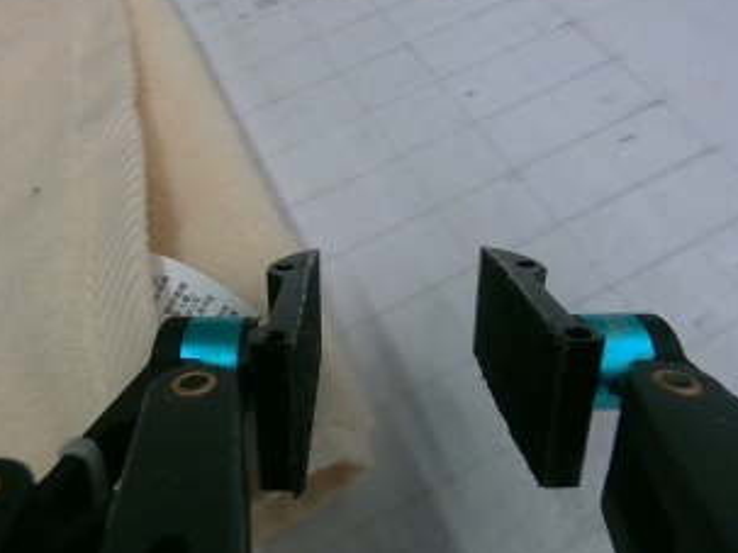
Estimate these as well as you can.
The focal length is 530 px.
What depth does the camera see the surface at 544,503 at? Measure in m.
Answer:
Approx. 0.103 m
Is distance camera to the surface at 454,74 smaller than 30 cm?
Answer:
Yes
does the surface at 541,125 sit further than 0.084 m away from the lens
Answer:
Yes
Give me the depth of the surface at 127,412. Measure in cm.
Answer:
Approx. 6.9 cm
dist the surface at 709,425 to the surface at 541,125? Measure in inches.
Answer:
Approx. 4.0 in
